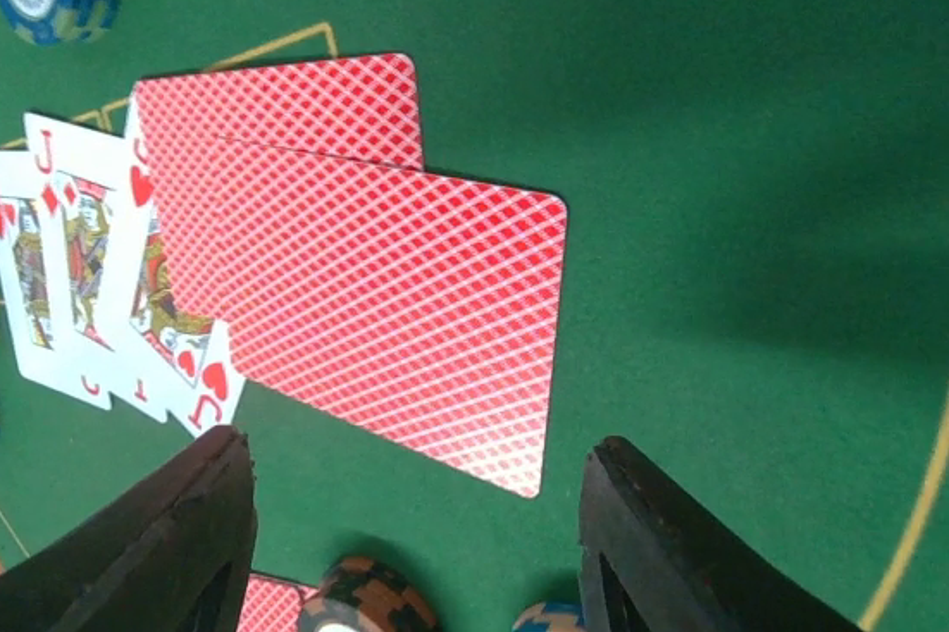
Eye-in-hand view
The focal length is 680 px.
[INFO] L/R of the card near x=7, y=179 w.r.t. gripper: left
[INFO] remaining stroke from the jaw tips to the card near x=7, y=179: 13.9 centimeters
